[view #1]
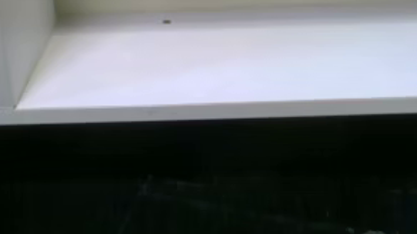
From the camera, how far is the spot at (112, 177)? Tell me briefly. Approximately 0.393 m.
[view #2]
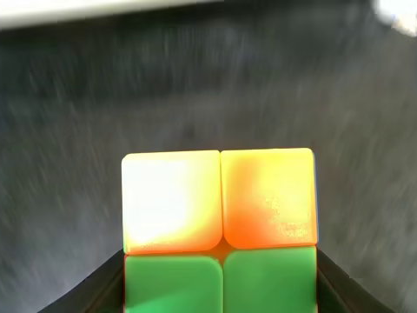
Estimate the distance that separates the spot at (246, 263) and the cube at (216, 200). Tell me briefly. 0.019 m
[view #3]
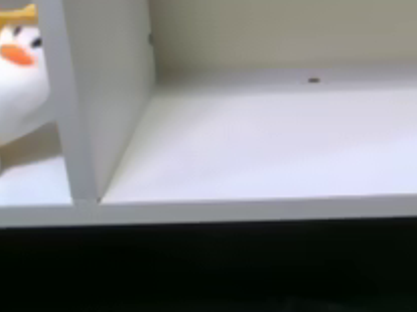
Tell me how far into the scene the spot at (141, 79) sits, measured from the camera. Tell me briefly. Approximately 0.416 m.
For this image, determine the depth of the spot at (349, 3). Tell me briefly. The depth is 0.434 m.
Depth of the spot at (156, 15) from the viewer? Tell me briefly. Estimated at 0.453 m.
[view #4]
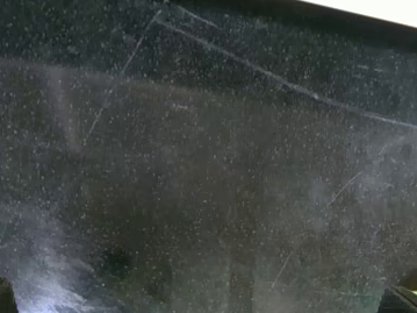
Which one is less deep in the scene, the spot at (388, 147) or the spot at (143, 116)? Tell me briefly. Pretty sure it's the spot at (143, 116).
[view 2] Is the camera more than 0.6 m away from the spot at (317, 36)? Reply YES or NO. NO
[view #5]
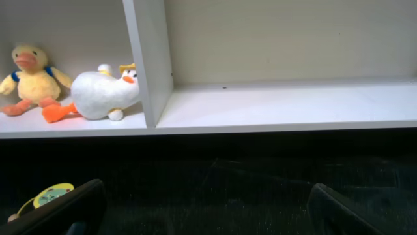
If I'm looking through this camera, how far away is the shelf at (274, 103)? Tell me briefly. I'd estimate 0.365 m.
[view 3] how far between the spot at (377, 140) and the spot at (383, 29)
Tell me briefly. My estimate is 0.115 m.
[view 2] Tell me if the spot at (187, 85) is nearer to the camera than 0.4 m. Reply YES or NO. YES
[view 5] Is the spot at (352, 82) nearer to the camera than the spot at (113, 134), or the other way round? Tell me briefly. The spot at (113, 134) is closer.
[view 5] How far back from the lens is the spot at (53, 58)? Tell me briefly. Roughly 0.416 m.
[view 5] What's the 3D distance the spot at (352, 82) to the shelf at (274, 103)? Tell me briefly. 0.193 m or so.
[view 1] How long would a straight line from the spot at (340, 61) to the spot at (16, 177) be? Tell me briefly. Approximately 0.281 m.
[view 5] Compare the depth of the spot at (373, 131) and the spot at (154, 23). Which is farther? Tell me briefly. The spot at (373, 131), it's more distant.
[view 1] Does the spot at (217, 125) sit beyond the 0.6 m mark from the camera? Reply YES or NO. NO
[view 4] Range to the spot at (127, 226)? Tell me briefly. Somewhere near 0.267 m.
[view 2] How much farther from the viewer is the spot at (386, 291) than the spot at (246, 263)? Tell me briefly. Roughly 0.145 m.
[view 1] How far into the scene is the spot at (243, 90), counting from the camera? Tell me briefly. Roughly 0.332 m from the viewpoint.
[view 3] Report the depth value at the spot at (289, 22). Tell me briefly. Maybe 0.445 m.
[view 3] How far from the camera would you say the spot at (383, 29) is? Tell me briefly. 0.439 m.
